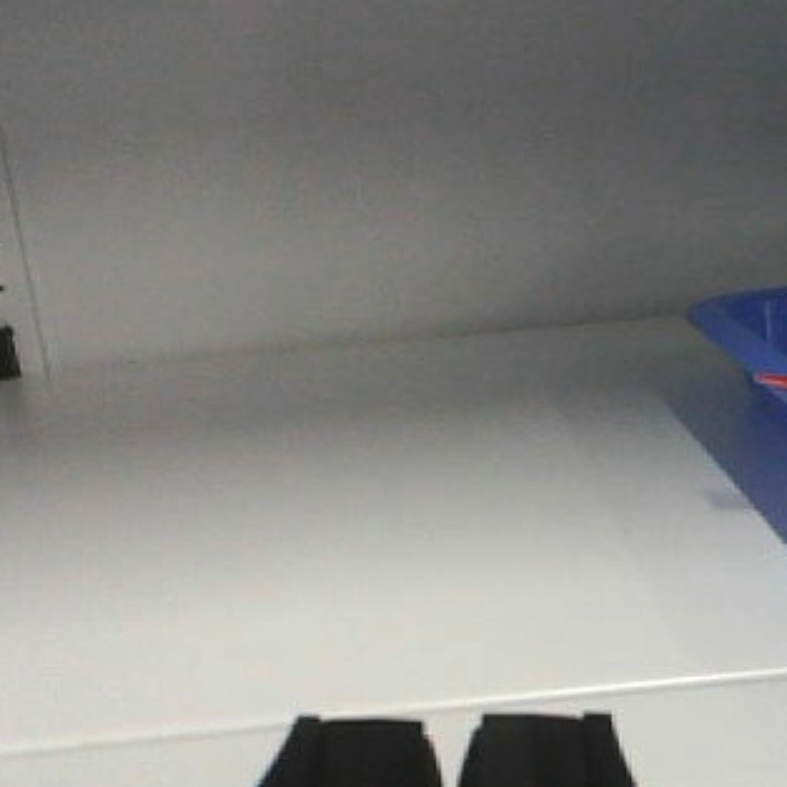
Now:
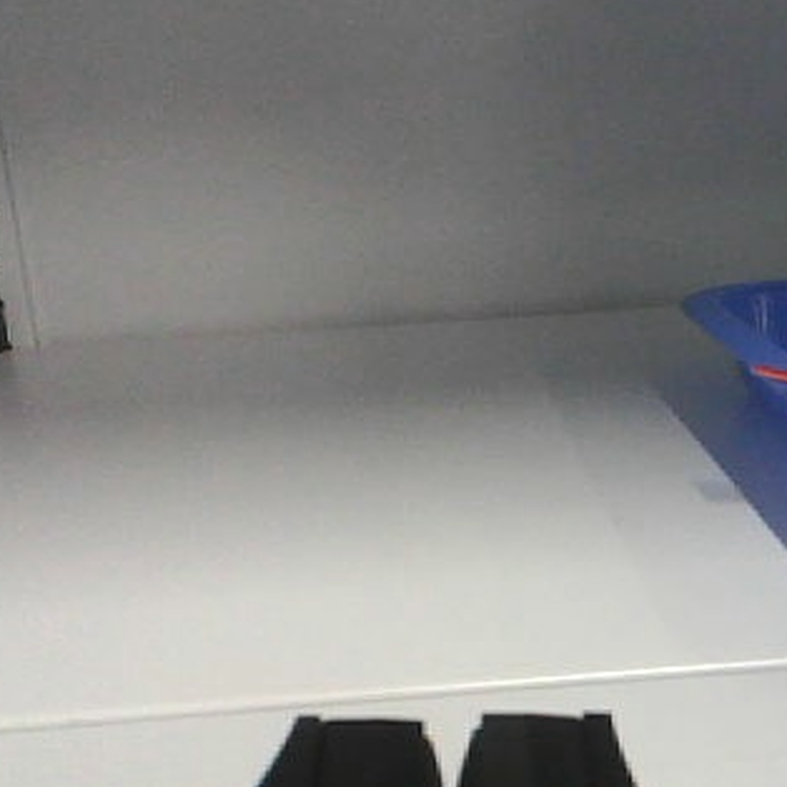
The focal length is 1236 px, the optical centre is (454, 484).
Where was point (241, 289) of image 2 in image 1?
[248, 310]
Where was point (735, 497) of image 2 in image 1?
[743, 506]
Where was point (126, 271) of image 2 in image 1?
[133, 296]
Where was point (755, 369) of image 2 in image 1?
[760, 378]
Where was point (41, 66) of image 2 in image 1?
[45, 95]
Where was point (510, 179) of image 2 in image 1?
[512, 194]
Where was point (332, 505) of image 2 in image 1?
[338, 523]
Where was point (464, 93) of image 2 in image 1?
[465, 111]
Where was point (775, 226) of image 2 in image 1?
[779, 234]
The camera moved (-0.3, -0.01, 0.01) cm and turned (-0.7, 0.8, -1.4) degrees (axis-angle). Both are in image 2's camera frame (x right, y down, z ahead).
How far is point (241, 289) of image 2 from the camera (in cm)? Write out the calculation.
Match in image 1: (248, 310)
Lens distortion: small
Without the rotation = (248, 310) rotated by (0.7, -0.8, 1.4) degrees = (234, 289)
Parallax in x = 234 − 241 = -7 px, too small to triangulate
Estimated depth ≈ 56.9 cm
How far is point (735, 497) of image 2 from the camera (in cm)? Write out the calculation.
Match in image 1: (743, 506)
Lens distortion: small
Without the rotation = (743, 506) rotated by (0.7, -0.8, 1.4) degrees = (724, 498)
Parallax in x = 724 − 735 = -11 px
Pixels from centre = 724 − 454 = 270 px
Depth = (focal length × move right − pixels from centre × move ahead) ÷ parallax = (1236 × (-0.3) − 270 × 0.01) ÷ (-11) = (-370.8 − 2.7) ÷ (-11) = -373.5 ÷ (-11) = 34.0 cm
